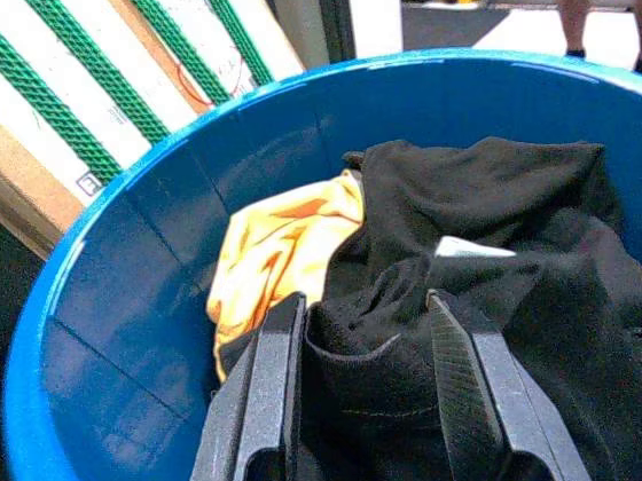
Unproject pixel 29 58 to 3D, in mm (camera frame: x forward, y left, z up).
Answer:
(276, 174, 108)

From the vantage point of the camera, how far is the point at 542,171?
237 millimetres

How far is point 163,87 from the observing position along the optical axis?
0.32 meters

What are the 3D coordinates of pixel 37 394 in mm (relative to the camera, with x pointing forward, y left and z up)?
(156, 96, -52)

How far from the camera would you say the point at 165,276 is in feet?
0.91

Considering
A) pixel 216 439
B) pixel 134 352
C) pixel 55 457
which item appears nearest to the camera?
pixel 216 439

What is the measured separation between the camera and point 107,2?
1.008 feet

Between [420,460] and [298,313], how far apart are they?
0.148 ft

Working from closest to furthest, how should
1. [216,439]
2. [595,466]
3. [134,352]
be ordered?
[216,439], [595,466], [134,352]

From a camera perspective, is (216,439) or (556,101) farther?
(556,101)

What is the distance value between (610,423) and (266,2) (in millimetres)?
388

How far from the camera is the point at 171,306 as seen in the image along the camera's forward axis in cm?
27.7

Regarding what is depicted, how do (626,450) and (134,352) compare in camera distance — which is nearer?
(626,450)

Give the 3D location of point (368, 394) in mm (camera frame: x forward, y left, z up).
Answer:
(97, -10, -33)

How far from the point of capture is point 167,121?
0.32 metres

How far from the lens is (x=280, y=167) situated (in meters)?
0.34

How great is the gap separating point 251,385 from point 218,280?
0.24 m

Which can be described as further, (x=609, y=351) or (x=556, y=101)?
(x=556, y=101)

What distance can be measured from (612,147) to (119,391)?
0.917 ft

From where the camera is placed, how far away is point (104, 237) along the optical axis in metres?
0.24

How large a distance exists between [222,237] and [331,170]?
0.10 meters

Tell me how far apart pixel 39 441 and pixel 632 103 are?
0.29 meters

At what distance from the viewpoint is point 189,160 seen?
11.48 inches
